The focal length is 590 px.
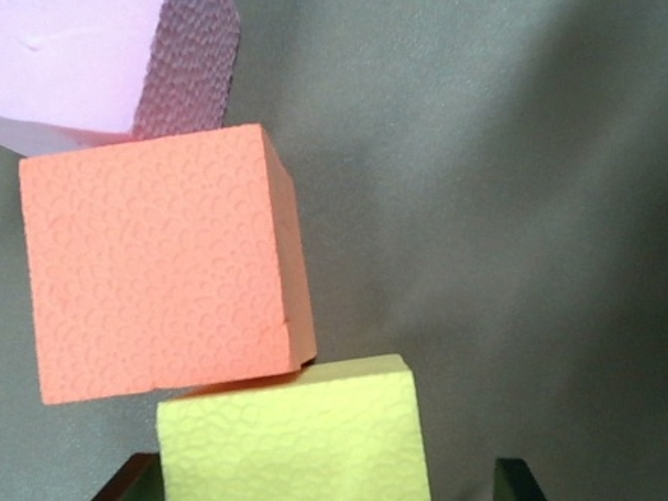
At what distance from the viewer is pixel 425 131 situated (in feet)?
0.659

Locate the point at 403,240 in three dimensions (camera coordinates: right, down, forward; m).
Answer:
(0.023, -0.003, 0.198)

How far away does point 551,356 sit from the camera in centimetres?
19.0

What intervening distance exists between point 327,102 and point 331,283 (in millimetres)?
62

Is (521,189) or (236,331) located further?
(521,189)

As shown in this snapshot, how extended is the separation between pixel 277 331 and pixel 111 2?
91mm

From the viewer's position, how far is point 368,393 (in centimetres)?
13.2

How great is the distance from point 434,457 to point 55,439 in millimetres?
128

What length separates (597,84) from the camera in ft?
0.649

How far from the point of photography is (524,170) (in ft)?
0.646

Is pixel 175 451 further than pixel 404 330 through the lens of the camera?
No

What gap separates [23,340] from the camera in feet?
0.673

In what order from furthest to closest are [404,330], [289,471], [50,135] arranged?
[404,330] → [50,135] → [289,471]

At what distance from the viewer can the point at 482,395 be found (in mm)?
191

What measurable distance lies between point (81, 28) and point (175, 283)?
68 mm

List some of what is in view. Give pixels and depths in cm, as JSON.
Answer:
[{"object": "yellow block", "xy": [301, 497], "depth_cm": 13.0}, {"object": "orange block", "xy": [155, 263], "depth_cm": 14.0}, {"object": "pale pink block", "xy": [50, 18], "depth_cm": 15.1}]

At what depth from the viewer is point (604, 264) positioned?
19.1cm

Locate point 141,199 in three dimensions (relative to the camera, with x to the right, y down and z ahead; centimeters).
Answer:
(-4.5, -1.2, 14.2)
